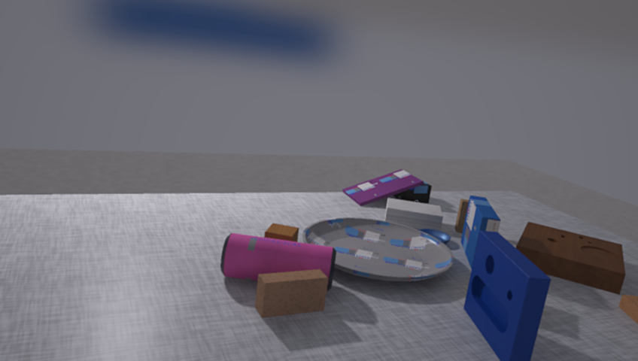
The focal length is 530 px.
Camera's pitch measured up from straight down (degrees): 75°
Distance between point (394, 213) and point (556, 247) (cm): 26 centimetres
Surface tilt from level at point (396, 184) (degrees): 20°
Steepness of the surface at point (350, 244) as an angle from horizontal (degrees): 0°
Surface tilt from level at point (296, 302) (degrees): 90°
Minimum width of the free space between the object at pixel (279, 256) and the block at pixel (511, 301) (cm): 16 centimetres
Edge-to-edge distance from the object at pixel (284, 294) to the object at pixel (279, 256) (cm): 1 centimetre
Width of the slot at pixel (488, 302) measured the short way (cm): 3 centimetres
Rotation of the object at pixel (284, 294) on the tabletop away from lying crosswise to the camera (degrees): 25°
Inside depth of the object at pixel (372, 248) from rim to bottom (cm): 2 centimetres
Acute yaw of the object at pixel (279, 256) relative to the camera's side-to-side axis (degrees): 4°
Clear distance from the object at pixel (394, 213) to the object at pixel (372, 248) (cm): 5 centimetres
